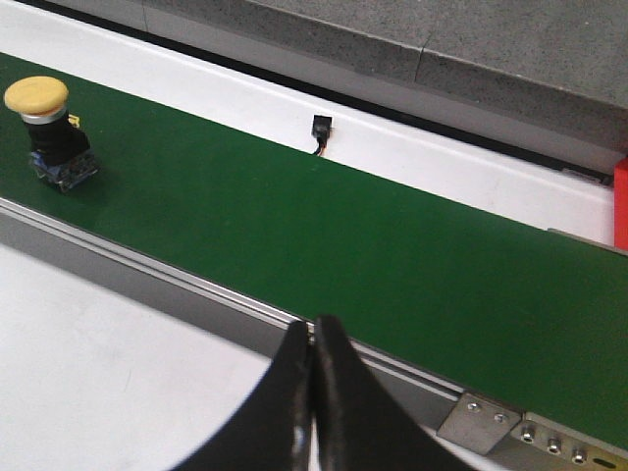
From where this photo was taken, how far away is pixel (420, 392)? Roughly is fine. 29 cm
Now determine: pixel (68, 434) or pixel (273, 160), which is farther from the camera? pixel (273, 160)
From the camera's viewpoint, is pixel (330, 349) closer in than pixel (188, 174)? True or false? true
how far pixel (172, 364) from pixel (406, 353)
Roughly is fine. 17 cm
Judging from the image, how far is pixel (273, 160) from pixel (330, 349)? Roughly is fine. 31 cm
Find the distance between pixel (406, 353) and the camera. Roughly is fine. 29 cm
